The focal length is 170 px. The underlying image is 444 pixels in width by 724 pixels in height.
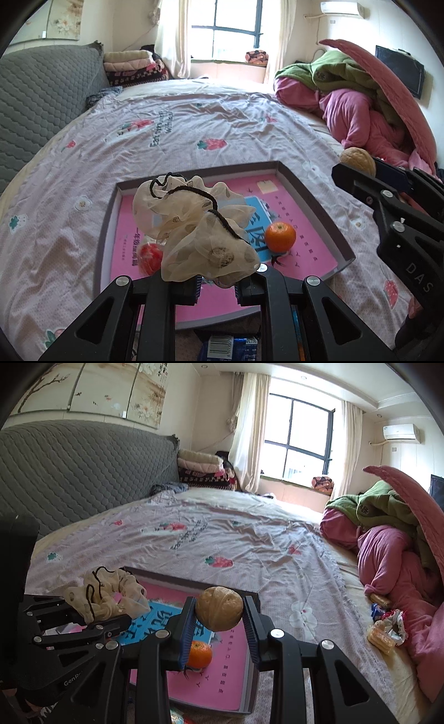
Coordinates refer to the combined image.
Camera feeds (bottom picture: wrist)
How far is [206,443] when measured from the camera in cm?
231.9

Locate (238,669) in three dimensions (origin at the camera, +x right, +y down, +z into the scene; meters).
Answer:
(0.025, 0.155, 0.199)

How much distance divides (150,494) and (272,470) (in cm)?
265.6

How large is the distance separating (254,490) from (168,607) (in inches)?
99.51

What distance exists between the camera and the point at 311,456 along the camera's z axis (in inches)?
104.00

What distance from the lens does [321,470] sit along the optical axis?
107.21 inches

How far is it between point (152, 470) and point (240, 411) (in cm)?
188.7

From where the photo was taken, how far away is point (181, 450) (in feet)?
5.379

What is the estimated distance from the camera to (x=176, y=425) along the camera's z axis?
5.669 feet

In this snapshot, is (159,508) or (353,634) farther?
(159,508)

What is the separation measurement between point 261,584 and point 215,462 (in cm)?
172.1

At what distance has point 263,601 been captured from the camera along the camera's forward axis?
343 mm

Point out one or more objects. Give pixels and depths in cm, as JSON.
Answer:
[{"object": "tan wrinkled walnut", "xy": [219, 608], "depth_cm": 10.2}]

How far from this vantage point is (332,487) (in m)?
2.281

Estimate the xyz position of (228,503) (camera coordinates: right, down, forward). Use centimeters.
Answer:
(5.2, -36.4, 112.0)

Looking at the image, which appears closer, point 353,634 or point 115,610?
point 115,610

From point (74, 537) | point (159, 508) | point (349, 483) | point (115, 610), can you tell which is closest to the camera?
point (115, 610)

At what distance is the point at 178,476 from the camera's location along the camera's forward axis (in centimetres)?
176.2
